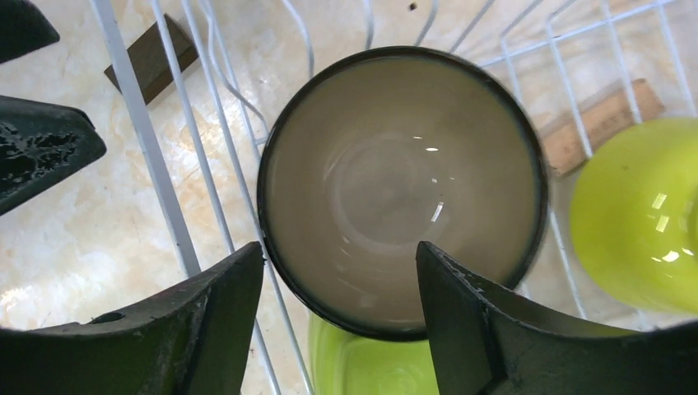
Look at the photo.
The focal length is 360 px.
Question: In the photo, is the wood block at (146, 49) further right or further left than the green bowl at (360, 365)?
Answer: Left

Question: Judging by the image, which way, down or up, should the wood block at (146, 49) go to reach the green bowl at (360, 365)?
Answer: Down

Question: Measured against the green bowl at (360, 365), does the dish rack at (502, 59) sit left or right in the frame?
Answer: Right

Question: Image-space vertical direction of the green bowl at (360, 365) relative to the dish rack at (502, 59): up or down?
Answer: Down

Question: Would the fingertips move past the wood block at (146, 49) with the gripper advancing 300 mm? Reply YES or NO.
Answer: YES

